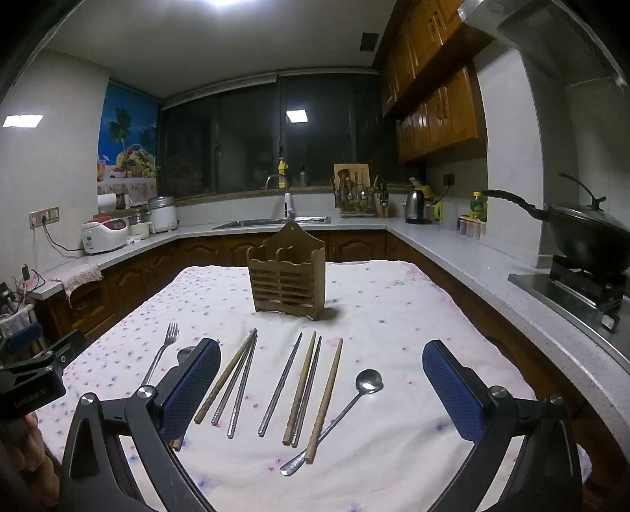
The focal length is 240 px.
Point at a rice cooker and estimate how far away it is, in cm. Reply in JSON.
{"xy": [162, 216], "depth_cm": 163.3}
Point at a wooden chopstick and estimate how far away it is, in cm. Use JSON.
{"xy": [311, 448], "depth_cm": 20.2}
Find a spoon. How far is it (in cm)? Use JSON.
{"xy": [368, 383], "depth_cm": 28.6}
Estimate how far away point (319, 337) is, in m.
0.415
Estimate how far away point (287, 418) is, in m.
0.246
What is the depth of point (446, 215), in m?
1.237
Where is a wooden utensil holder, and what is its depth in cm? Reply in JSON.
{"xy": [287, 267], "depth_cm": 46.2}
